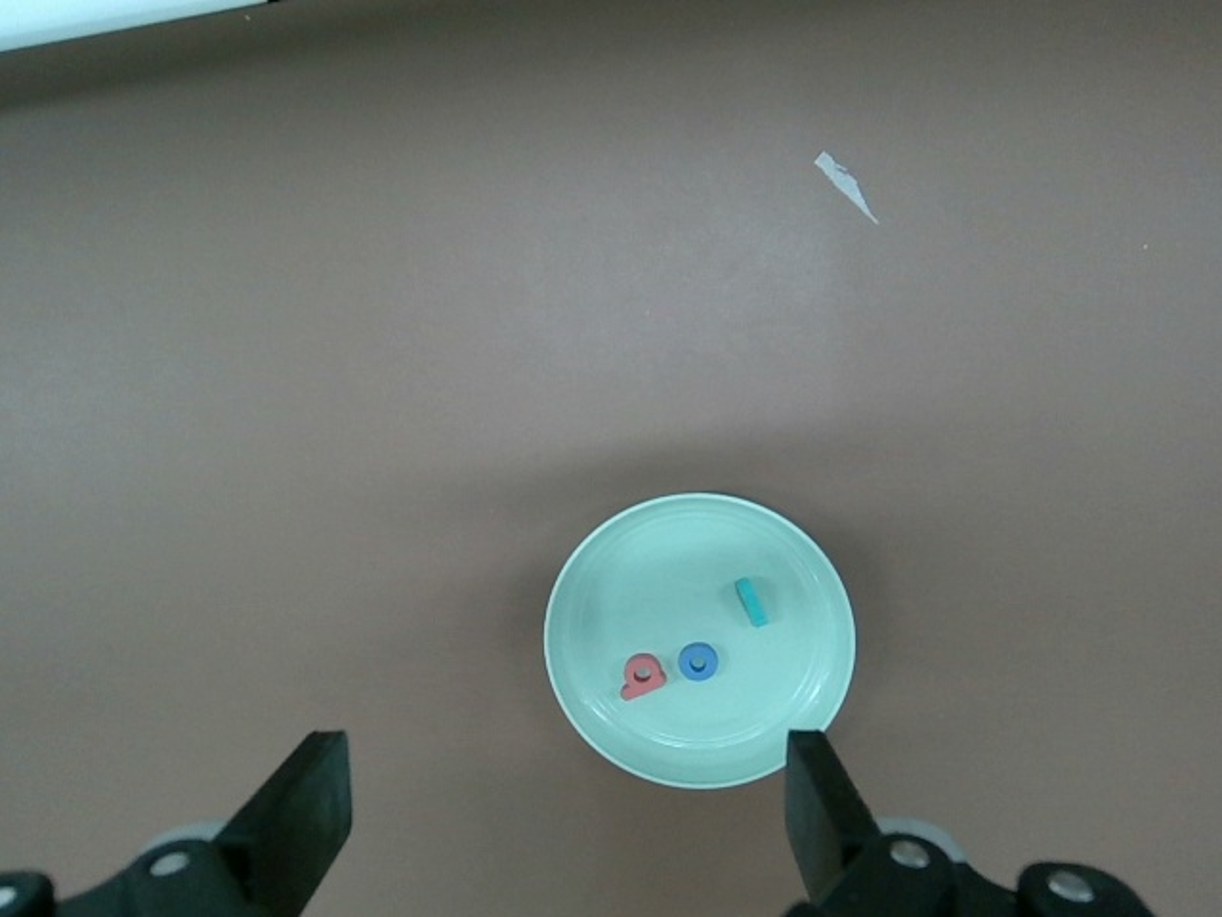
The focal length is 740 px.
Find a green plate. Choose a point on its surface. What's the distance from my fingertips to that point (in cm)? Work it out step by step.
Where the fingertips would meet: pixel (570, 746), depth ≈ 16.4 cm
Green plate: pixel (646, 583), depth ≈ 49.1 cm
Ahead = object depth - fingertip depth = 49.1 - 16.4 = 32.7 cm
Right of the fingertips ≈ 3.0 cm
Down from the fingertips ≈ 1.5 cm
Total distance = sqrt(ahead^2 + right^2 + down^2) = sqrt(32.7^2 + 3.0^2 + 1.5^2) = 32.9 cm
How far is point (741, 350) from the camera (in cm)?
46.9
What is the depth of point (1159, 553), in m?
0.465
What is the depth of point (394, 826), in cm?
53.8
